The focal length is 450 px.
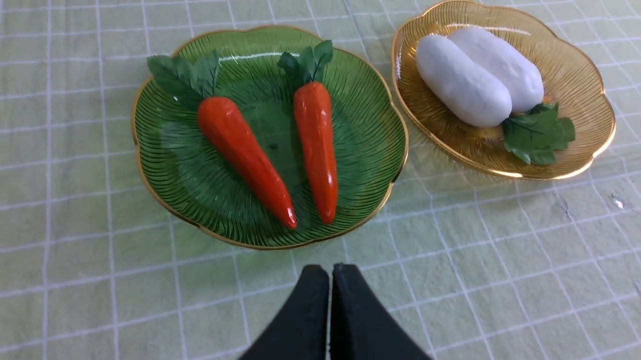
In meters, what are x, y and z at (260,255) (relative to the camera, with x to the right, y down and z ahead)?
(-0.053, 0.060, 0.388)

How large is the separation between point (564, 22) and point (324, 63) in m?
0.370

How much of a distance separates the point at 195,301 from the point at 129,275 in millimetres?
57

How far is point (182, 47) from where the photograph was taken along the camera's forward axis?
1.438 ft

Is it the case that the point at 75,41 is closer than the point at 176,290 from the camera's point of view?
No

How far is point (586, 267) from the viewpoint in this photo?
0.435 meters

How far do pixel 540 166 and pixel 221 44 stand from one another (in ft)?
1.132

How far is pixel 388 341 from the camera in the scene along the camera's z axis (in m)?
0.080

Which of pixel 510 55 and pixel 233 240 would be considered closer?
pixel 233 240

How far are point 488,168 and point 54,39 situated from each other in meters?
0.456

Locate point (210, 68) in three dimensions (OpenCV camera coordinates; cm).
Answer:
(-11.0, -11.5, 44.4)

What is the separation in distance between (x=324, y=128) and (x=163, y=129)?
0.490ft

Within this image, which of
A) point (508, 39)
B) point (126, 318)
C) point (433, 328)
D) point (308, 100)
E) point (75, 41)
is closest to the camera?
point (126, 318)

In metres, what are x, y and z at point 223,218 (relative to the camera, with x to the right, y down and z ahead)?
(-0.087, 0.029, 0.394)

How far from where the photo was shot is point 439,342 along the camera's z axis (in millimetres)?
378

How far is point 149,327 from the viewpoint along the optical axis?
349 millimetres

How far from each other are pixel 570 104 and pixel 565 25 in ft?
0.527

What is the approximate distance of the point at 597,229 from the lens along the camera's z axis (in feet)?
1.503

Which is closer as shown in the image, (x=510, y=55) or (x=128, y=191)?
(x=128, y=191)

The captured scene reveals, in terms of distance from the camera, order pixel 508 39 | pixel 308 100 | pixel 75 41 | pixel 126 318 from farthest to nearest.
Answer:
pixel 508 39
pixel 75 41
pixel 308 100
pixel 126 318

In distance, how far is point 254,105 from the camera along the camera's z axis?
464 mm

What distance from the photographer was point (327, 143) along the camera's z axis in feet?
1.371

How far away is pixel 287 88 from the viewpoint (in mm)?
478
